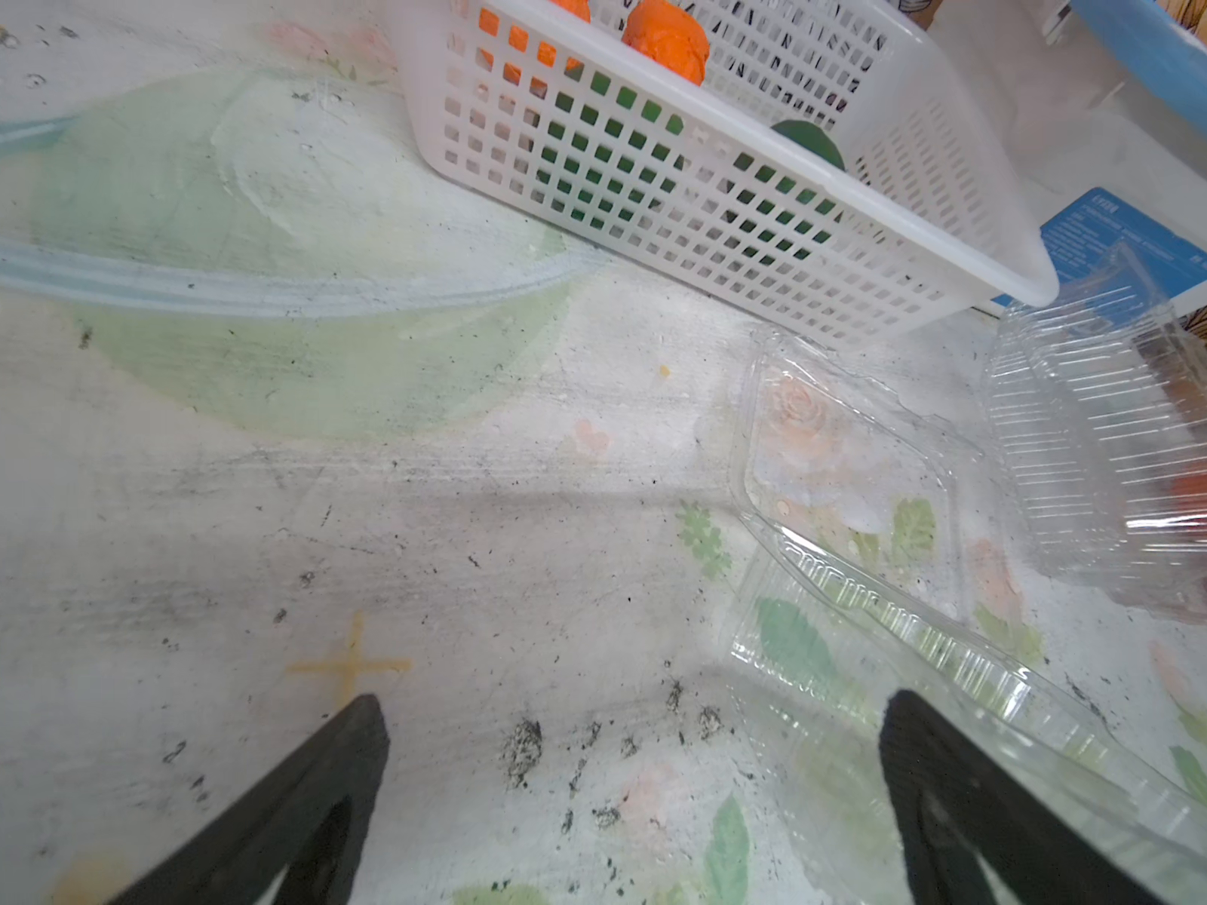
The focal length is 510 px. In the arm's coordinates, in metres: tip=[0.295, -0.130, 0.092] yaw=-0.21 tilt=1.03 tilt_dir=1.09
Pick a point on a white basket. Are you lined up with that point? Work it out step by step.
White basket: at (649, 161)
Where the gripper would land, going straight down: (533, 732)
Gap right in the image ≈ 0.015 m
Gap up in the image ≈ 0.198 m
Image right, in the arm's axes = (cos(yaw), sin(yaw)) = (cos(-0.21), sin(-0.21)) = (0.978, -0.208)
Image up, in the arm's axes = (-sin(yaw), cos(yaw)) = (0.208, 0.978)
Move = gap right * image right + gap up * image up = 0.015 * (0.978, -0.208) + 0.198 * (0.208, 0.978) = (0.056, 0.191) m
Target = tip + move = (0.295, -0.130) + (0.056, 0.191) = (0.351, 0.061) m
Length of the move = sqrt(0.056^2 + 0.191^2) = 0.199 m
Lined up (within 0.02 m)? 0.199 >= 0.02, so no
